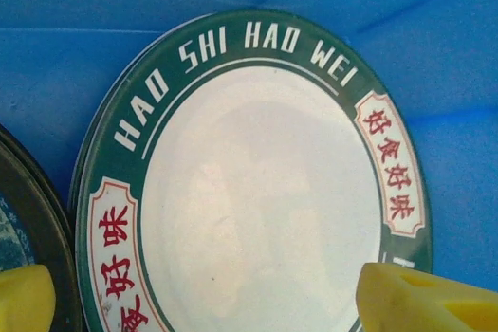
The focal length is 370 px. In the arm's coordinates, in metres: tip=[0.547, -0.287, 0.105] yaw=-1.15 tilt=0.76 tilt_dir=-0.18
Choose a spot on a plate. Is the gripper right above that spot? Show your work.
Plate: at (251, 171)
Where the gripper would land: (143, 259)
Error right in the picture: about 0.055 m
Error up in the picture: about 0.034 m
Picture right, in the arm's axes = (cos(yaw), sin(yaw)) = (cos(-1.15), sin(-1.15)) = (0.408, -0.913)
Picture up, in the arm's axes = (-sin(yaw), cos(yaw)) = (0.913, 0.408)
Move = error right * picture right + error up * picture up = 0.055 * (0.408, -0.913) + 0.034 * (0.913, 0.408) = (0.053, -0.036) m
New position = tip + move = (0.547, -0.287) + (0.053, -0.036) = (0.600, -0.323) m
Distance to move = sqrt(0.053^2 + (-0.036)^2) = 0.064 m
Lined up (within 0.02 m)? 0.064 >= 0.02, so no
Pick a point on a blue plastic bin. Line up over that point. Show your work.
Blue plastic bin: at (24, 12)
Where the gripper would land: (143, 259)
Error right in the picture: about -0.044 m
Error up in the picture: about 0.088 m
Picture right, in the arm's axes = (cos(yaw), sin(yaw)) = (cos(-1.15), sin(-1.15)) = (0.408, -0.913)
Picture up, in the arm's axes = (-sin(yaw), cos(yaw)) = (0.913, 0.408)
Move = error right * picture right + error up * picture up = -0.044 * (0.408, -0.913) + 0.088 * (0.913, 0.408) = (0.062, 0.076) m
New position = tip + move = (0.547, -0.287) + (0.062, 0.076) = (0.609, -0.211) m
Distance to move = sqrt(0.062^2 + 0.076^2) = 0.098 m
Lined up to begin with (within 0.02 m)? 0.098 >= 0.02, so no
